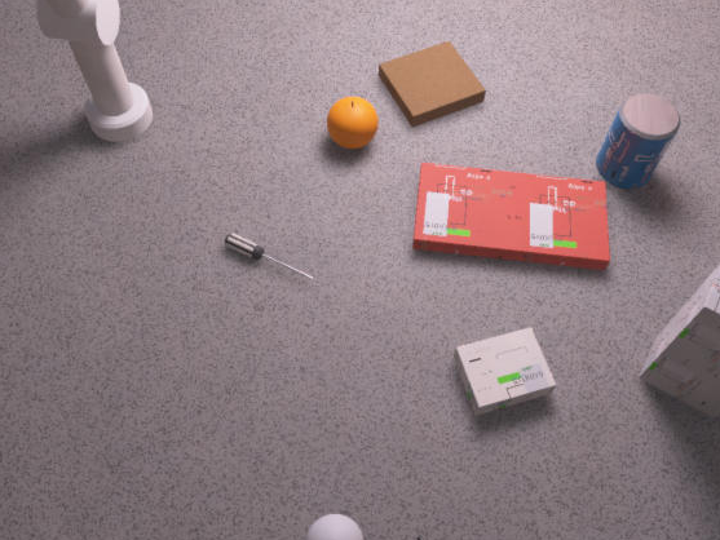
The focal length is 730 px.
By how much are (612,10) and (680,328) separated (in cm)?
61.3

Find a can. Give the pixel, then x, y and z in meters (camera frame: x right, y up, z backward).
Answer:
(637, 140), at (0.335, 0.157, -0.873)

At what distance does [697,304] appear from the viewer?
0.711 metres

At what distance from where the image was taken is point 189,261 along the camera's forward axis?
35.43 inches

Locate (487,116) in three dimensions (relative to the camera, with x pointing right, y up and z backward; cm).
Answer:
(18.0, 21.5, -101.7)

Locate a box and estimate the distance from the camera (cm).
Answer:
(503, 371), 80.5 cm

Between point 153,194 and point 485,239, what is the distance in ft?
1.405

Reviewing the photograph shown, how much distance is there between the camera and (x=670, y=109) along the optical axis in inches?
34.75

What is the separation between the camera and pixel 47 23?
0.825 m

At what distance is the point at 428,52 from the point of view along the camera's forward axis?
41.07 inches

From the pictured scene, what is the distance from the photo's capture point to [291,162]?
97.5cm

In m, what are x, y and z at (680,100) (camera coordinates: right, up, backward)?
(0.460, 0.244, -1.036)

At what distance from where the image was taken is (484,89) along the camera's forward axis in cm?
100.9

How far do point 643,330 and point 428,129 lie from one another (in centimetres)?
38.4

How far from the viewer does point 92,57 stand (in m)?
0.873
